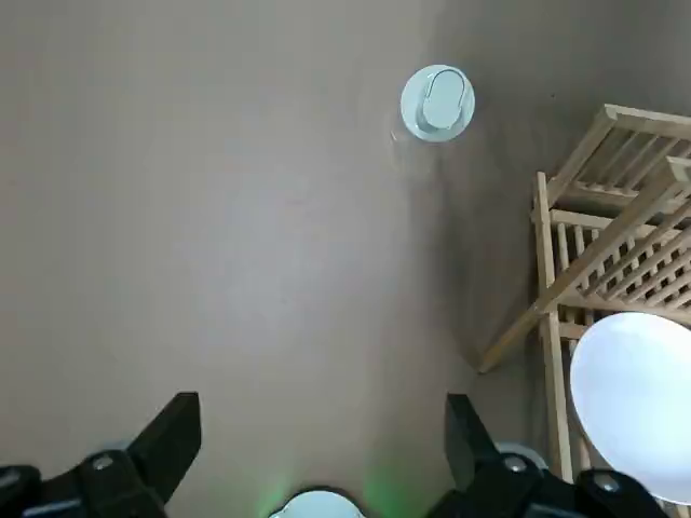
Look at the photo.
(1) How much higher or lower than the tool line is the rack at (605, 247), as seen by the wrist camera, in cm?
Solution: 3.8 up
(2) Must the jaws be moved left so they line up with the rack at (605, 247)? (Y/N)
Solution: N
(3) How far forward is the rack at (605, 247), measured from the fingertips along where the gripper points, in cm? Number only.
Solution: 22.6
